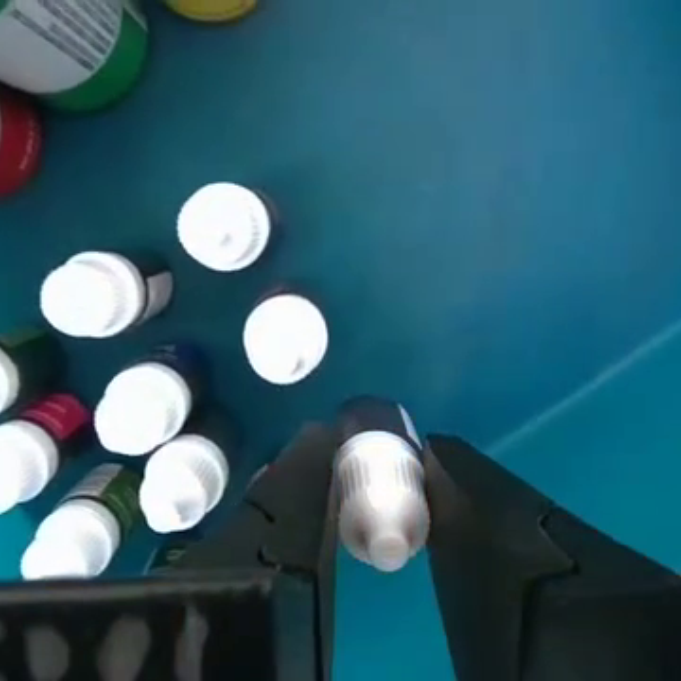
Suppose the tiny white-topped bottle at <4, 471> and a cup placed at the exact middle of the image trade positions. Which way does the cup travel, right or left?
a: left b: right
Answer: a
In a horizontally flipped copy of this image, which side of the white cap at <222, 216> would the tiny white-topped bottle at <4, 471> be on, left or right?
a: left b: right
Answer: b
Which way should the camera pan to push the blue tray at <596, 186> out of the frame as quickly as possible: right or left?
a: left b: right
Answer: a
